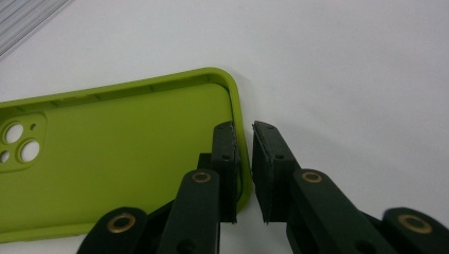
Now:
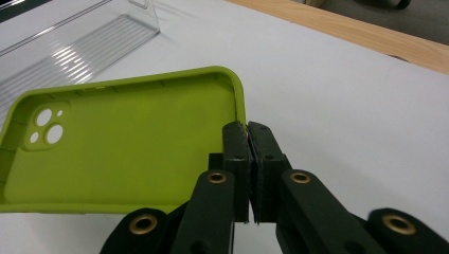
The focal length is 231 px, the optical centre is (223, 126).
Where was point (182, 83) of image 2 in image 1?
moved
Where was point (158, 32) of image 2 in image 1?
out of view
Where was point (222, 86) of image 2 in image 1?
moved
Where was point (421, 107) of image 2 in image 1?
out of view
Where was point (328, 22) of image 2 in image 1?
out of view
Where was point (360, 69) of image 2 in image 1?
out of view
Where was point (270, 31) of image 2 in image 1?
out of view
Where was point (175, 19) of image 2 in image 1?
out of view
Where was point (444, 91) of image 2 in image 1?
out of view
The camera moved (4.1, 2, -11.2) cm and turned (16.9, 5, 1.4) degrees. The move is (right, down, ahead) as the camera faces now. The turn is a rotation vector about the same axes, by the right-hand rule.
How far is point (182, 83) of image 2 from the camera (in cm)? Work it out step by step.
Same point in image 1: it moved, so can't triangulate
Estimated depth ~ 12.0 cm
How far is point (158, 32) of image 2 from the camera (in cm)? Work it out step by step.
Same point in image 1: out of view, so can't triangulate
Estimated depth ~ 34.5 cm
